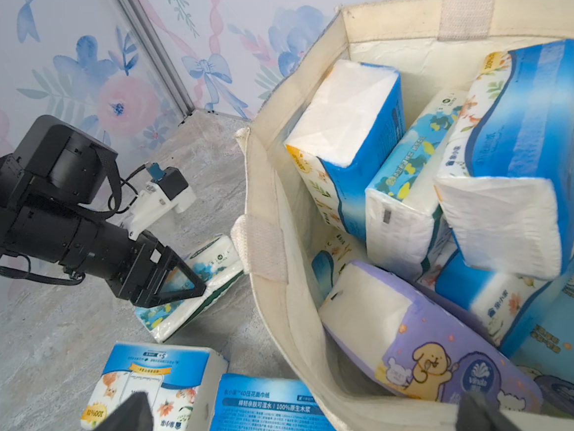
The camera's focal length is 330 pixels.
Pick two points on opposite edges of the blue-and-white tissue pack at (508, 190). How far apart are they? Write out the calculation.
Real size ~ 15.7 cm
Endpoints: (496, 270), (531, 46)
Size in the image = sqrt((531 - 496)**2 + (270 - 46)**2) = 227 px
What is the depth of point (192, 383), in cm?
36.4
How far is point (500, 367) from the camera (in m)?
0.218
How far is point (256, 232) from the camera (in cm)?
20.9
